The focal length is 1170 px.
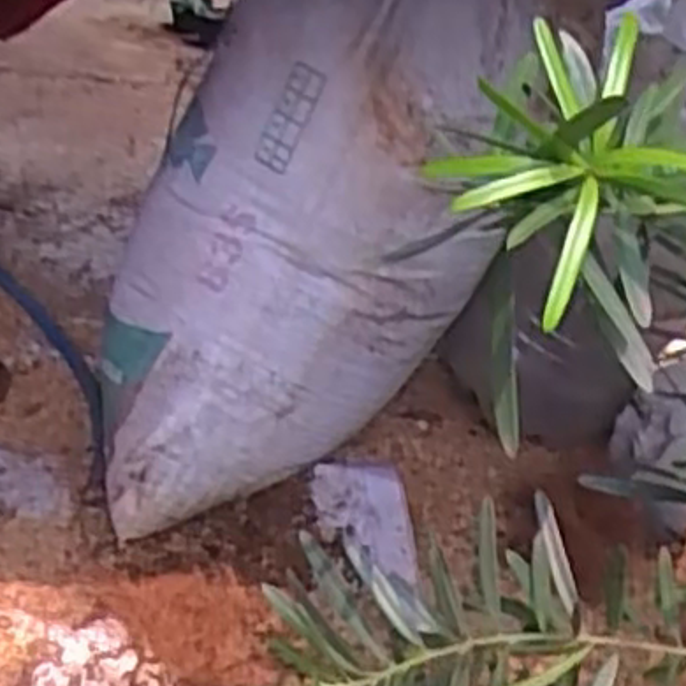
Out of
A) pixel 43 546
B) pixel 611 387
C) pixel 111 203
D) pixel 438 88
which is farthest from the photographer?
pixel 111 203

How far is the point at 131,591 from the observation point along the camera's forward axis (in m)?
1.083

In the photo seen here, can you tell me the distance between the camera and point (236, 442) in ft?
3.823

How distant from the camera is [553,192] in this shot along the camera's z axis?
34.7cm

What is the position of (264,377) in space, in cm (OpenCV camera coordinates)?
(-7.6, 3.3, 114.9)

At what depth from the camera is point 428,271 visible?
114.5cm

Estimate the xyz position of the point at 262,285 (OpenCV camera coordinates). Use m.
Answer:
(-0.076, -0.055, 1.123)

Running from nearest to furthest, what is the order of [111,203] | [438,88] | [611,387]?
[438,88] < [611,387] < [111,203]

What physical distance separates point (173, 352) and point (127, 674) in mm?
312

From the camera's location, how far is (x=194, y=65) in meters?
1.965

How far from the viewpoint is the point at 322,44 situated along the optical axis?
100.7cm

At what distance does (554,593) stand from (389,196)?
0.576m

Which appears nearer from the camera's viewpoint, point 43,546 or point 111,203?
point 43,546

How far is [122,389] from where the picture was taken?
119.3 cm

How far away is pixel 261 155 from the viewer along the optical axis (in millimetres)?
1075

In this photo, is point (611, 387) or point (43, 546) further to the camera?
point (611, 387)

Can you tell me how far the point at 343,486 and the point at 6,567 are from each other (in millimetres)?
342

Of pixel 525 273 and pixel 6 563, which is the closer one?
pixel 6 563

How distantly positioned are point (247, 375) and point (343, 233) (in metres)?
0.175

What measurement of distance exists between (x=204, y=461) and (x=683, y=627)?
0.694 metres

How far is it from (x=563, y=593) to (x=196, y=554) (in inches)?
26.09

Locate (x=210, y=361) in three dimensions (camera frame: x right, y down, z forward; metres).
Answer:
(-0.130, 0.018, 1.150)

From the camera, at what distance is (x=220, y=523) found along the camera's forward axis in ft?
3.911
